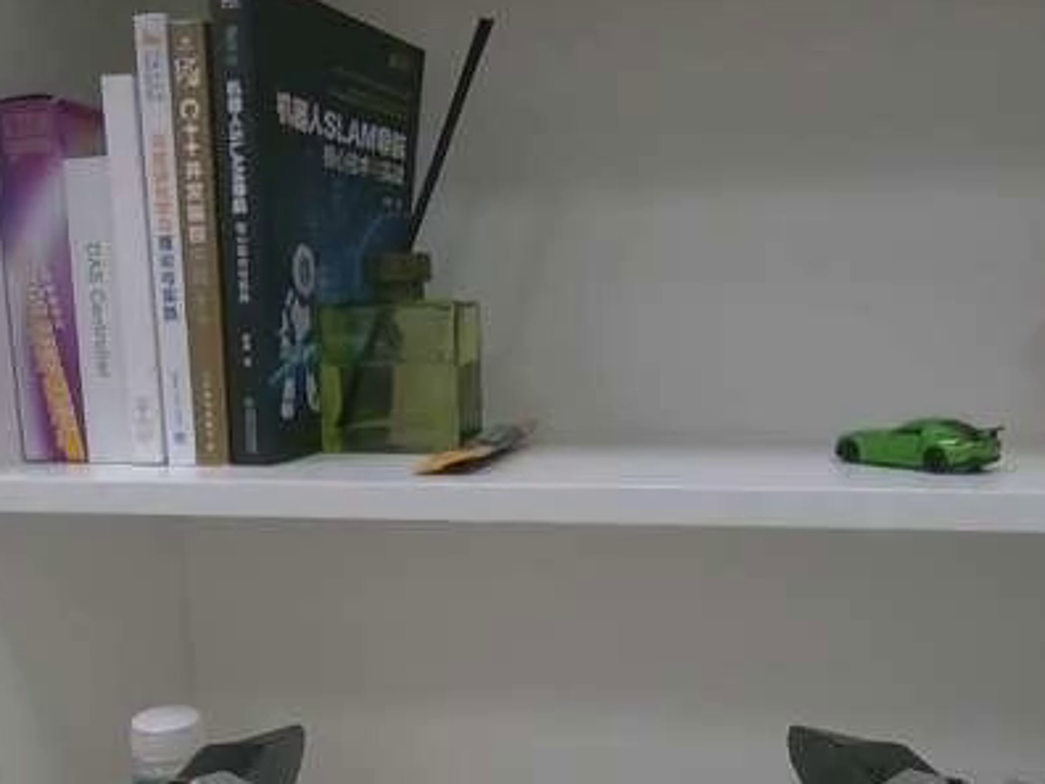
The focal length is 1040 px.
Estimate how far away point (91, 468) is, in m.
0.578
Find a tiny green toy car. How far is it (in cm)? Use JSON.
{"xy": [927, 442], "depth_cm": 49.9}
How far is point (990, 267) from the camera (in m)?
0.647
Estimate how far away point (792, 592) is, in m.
0.710
